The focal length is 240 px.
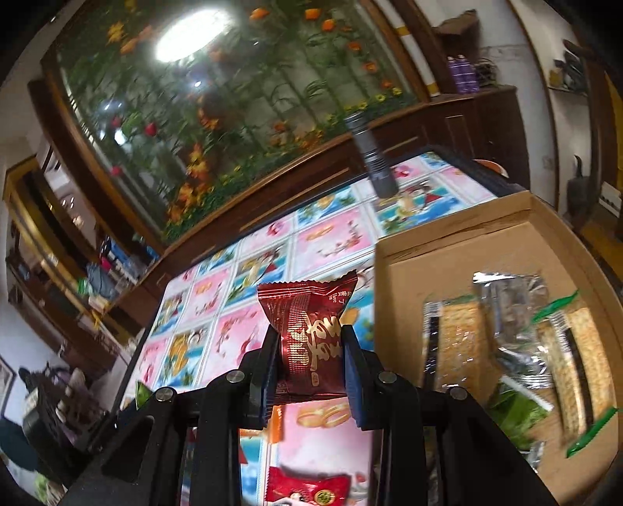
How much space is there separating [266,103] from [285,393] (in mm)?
1296

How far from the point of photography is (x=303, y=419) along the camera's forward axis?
0.188 metres

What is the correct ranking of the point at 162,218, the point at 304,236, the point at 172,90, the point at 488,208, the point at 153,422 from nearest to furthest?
the point at 153,422 < the point at 488,208 < the point at 304,236 < the point at 172,90 < the point at 162,218

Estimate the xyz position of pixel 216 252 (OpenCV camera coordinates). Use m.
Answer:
(-0.245, -0.045, 0.612)

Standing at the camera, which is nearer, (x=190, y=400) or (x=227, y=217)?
(x=190, y=400)

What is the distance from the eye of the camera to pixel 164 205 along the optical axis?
1.265m

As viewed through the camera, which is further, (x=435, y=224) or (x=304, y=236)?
(x=304, y=236)

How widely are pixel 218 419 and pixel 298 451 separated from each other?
0.162m

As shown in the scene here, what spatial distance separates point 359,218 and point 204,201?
1145 mm

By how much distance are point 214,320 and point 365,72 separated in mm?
1328

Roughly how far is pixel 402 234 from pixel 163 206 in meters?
1.481

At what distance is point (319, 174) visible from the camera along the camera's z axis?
1.150 m

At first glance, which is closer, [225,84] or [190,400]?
[190,400]

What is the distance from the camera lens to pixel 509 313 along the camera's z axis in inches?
5.03

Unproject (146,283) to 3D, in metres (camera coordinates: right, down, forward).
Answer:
(-1.068, 0.101, 1.330)

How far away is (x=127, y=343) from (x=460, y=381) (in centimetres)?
237.9

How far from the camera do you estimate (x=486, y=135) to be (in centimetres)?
86.5

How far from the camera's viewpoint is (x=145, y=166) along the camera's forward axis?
109.8 centimetres

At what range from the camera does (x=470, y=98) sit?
76.2 cm

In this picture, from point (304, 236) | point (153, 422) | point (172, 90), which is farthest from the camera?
point (172, 90)

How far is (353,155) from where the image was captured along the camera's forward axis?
109.9cm

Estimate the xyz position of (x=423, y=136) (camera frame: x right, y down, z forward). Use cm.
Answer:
(62.0, -71.1, 102.9)

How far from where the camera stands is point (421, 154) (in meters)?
0.434
